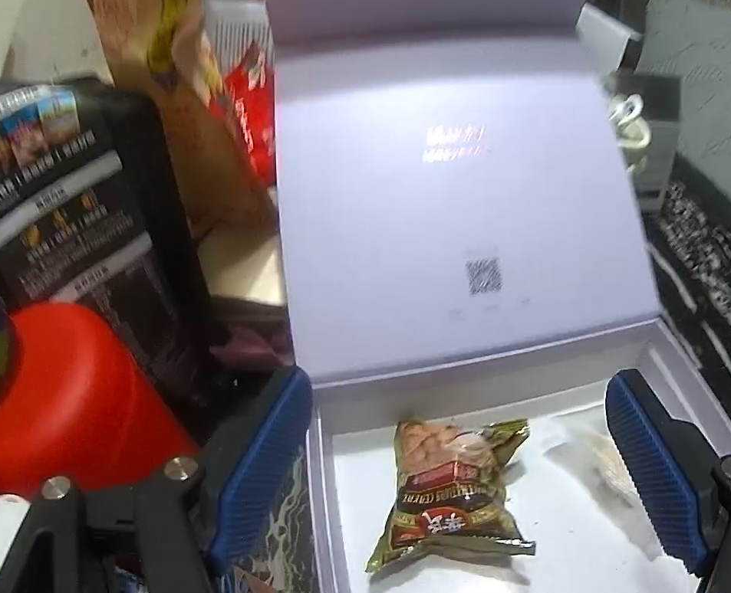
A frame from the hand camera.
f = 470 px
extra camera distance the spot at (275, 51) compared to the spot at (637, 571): 90 mm.
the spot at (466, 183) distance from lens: 265 mm.
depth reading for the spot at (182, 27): 183 mm.
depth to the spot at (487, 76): 274 mm.
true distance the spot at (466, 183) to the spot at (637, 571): 247 mm.
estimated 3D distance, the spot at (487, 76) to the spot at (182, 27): 192 mm.
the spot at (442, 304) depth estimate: 257 mm.
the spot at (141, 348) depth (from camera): 256 mm.
